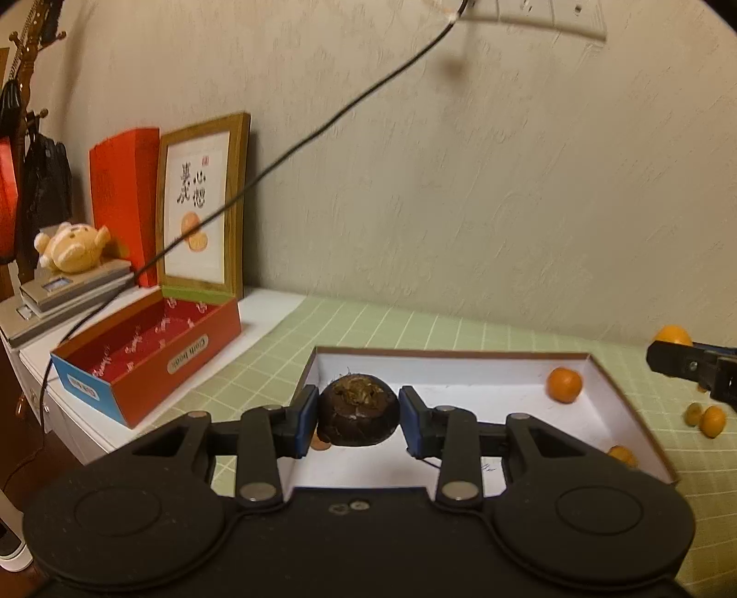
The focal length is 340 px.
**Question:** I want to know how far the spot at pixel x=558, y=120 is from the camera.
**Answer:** 38 cm.

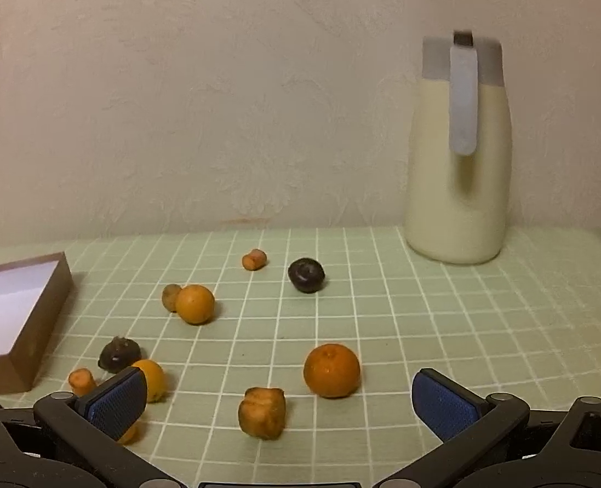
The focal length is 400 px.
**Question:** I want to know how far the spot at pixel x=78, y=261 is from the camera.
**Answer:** 53 cm.

